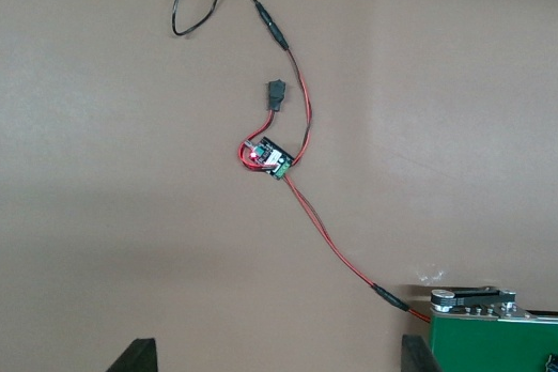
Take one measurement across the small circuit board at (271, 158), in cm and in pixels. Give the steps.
True span ≈ 5.0 cm
Edges: (255, 146), (286, 169)
Span in pixels = √((286 − 255)² + (169 − 146)²) = 39 px
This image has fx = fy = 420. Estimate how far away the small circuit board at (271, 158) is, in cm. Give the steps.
Distance from the camera = focal length × true span ÷ span in pixels = 420 × 5.0 ÷ 39 = 53.8 cm
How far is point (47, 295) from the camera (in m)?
0.528
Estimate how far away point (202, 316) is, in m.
0.546
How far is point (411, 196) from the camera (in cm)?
55.5
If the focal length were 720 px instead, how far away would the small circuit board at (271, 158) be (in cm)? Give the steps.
Distance from the camera = focal length × true span ÷ span in pixels = 720 × 5.0 ÷ 39 = 92.3 cm
